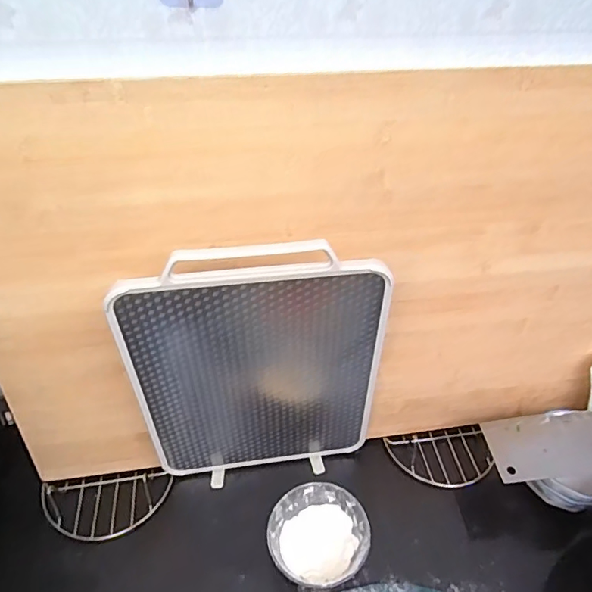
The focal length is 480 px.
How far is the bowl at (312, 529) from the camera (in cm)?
60.1
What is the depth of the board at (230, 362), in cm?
57.0
